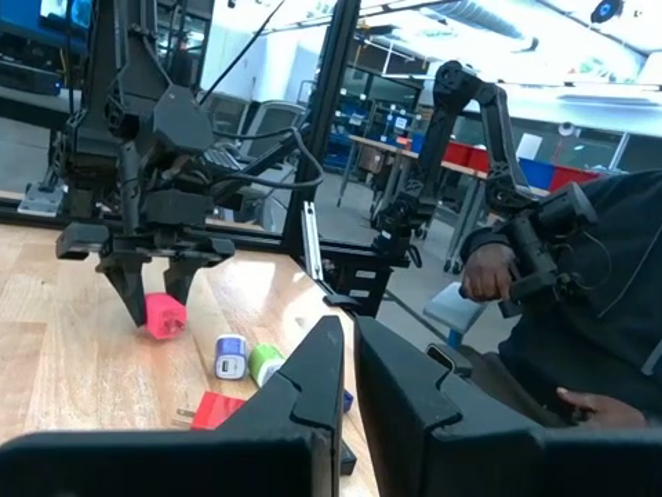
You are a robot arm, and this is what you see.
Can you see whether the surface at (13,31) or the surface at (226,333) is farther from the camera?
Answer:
surface at (13,31)
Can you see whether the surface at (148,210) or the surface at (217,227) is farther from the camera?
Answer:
surface at (217,227)
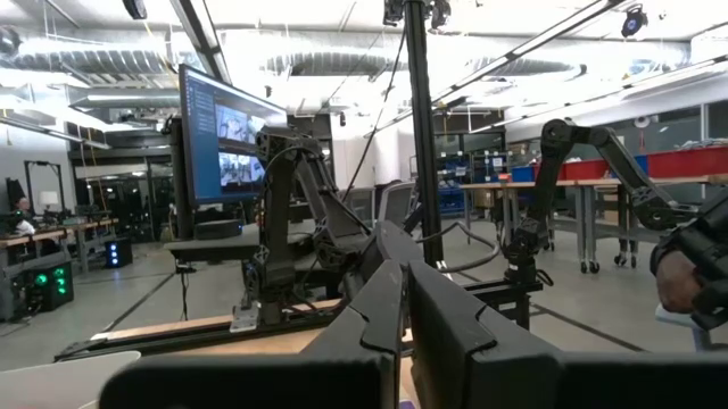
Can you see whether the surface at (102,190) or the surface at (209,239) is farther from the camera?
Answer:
surface at (102,190)
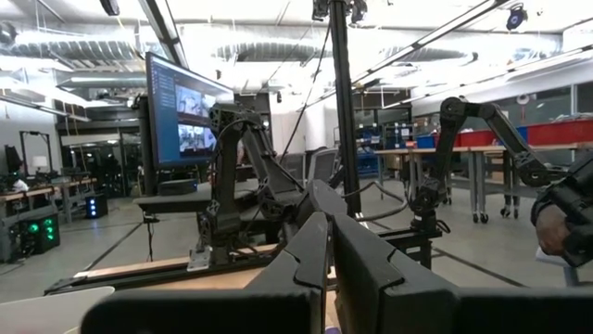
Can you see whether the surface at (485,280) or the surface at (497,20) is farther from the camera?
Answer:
surface at (497,20)
